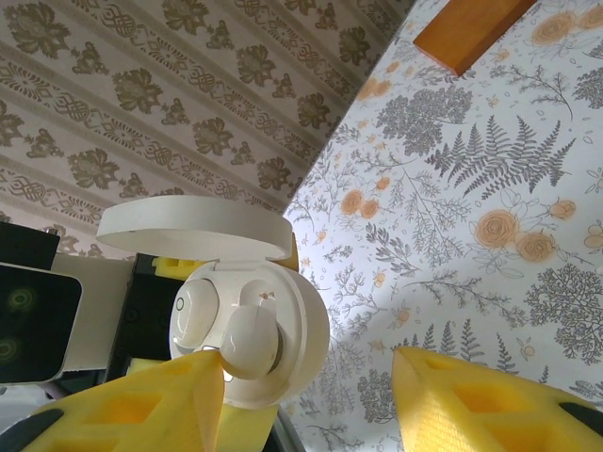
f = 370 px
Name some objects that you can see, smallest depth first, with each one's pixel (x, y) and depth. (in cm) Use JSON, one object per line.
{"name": "white wireless earbud", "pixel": [249, 349], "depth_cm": 9.0}
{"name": "white wireless earbud", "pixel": [195, 308], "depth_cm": 11.1}
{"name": "brown wooden block", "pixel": [463, 30], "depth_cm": 48.2}

